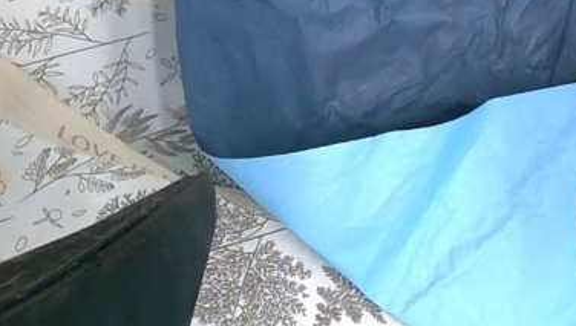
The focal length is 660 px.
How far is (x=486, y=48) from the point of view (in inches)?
15.17

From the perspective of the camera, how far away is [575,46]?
1.294 ft

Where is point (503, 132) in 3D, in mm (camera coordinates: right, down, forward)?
(117, -16, 346)

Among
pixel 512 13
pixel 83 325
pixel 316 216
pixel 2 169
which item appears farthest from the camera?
pixel 512 13

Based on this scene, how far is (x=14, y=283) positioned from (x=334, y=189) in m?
0.228

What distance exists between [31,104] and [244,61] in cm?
10.6

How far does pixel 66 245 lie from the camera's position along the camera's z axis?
0.363 ft

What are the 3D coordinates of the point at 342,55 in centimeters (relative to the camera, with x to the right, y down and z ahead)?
(3.2, -6.1, 37.3)

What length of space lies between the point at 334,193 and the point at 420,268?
76 mm

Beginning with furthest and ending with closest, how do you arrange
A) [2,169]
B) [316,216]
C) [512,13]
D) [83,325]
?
[512,13]
[2,169]
[316,216]
[83,325]

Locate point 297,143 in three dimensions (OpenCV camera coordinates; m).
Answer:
(0.007, -0.011, 0.364)

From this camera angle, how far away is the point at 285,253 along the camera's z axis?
1.199 ft

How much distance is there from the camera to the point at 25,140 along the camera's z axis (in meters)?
0.352

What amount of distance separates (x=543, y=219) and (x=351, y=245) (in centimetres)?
11.5

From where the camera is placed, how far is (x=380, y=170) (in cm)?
32.3

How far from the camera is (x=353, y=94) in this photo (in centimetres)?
37.4

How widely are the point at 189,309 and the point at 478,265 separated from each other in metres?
0.251

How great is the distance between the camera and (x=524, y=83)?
391 mm

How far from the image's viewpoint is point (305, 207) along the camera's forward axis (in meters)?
0.315

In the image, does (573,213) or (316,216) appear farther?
(573,213)

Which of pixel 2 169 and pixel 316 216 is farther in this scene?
pixel 2 169

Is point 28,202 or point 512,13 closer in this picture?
point 28,202

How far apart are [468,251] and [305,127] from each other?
0.113 metres
